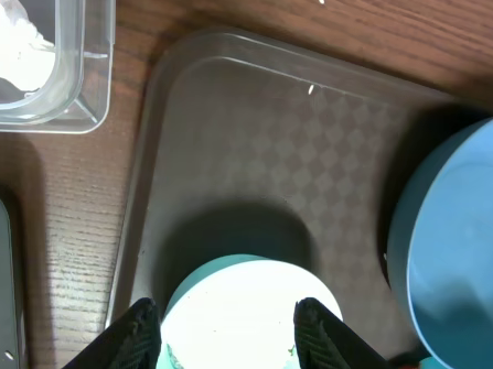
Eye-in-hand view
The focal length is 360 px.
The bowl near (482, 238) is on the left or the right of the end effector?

Right, that's it.

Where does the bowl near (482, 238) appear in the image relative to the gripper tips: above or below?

The bowl near (482, 238) appears above the gripper tips in the image.

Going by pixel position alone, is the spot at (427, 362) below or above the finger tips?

The spot at (427, 362) appears below the finger tips in the 2D image.

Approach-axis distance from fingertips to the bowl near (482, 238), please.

About 7.1 in along the axis.

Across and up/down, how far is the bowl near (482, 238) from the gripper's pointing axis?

It's 8.6 in to the right and 3.8 in down.

